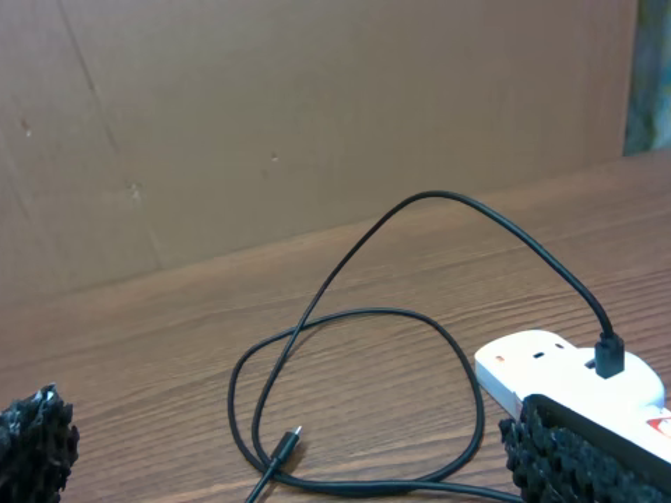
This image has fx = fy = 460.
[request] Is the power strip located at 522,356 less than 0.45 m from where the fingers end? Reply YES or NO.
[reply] YES
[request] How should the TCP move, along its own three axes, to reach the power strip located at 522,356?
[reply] right 0.151 m; down 0.124 m; forward 0.179 m
